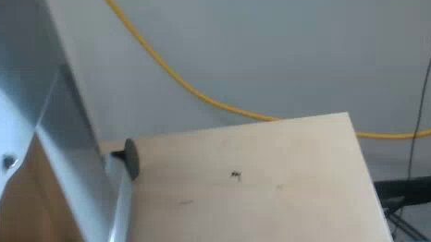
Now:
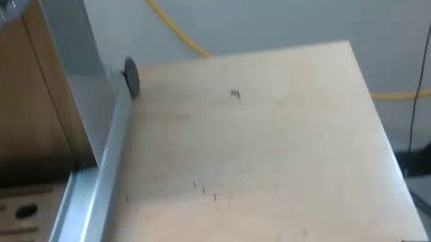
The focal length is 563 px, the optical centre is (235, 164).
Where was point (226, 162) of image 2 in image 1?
out of view
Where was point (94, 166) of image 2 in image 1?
out of view
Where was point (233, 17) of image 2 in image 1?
[231, 62]
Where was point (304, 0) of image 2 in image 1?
[302, 46]
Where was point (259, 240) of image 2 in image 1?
out of view
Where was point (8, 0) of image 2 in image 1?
[12, 157]
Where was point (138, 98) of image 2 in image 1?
[138, 178]
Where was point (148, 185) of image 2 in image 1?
out of view
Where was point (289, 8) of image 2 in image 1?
[287, 54]
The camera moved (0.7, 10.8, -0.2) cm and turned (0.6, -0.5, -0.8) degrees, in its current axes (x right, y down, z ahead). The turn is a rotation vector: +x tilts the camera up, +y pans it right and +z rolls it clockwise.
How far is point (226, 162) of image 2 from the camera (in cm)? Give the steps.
In image 1: out of view, so can't triangulate
Depth ≈ 59.4 cm
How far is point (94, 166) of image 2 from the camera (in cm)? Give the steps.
In image 1: out of view, so can't triangulate
Depth ≈ 52.6 cm
